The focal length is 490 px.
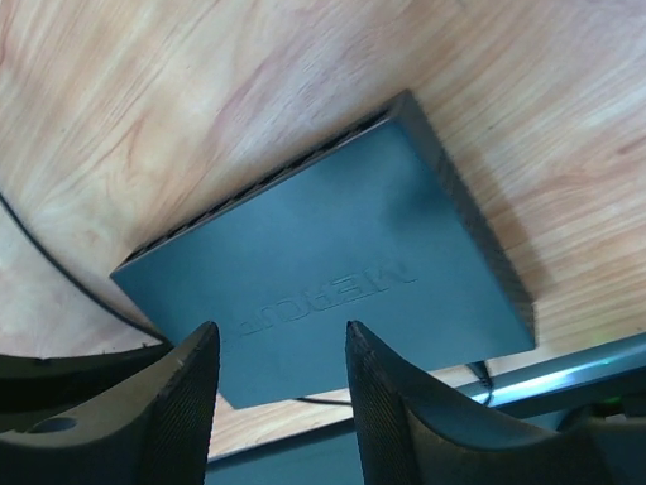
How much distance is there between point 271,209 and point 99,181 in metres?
0.103

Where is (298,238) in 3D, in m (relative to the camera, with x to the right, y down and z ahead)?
(-0.009, -0.002, 0.180)

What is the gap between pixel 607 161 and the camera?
160 mm

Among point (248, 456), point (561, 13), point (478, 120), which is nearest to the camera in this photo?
point (561, 13)

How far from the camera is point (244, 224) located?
0.602 ft

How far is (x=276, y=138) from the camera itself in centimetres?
18.8

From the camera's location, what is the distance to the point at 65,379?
0.233 meters

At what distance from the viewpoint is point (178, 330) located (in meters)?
0.233

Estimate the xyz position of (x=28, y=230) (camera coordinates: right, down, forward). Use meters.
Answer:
(-0.166, -0.007, 0.263)

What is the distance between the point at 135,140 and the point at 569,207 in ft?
0.560

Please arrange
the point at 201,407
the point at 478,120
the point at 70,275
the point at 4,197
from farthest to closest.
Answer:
the point at 70,275 → the point at 4,197 → the point at 478,120 → the point at 201,407

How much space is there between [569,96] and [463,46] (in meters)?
0.035

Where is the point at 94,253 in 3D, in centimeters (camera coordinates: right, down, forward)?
(-12.5, 0.6, 25.8)

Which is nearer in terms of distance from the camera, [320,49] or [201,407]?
[201,407]

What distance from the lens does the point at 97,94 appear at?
0.649ft

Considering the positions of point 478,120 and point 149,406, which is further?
point 478,120

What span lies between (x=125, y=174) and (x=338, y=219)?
0.361ft

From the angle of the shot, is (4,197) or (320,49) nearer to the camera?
(320,49)

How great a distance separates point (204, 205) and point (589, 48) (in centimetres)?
15.2

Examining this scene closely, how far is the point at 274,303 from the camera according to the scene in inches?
7.99

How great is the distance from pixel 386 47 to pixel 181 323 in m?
0.152

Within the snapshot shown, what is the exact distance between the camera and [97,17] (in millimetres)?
178

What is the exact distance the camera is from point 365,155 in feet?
0.504
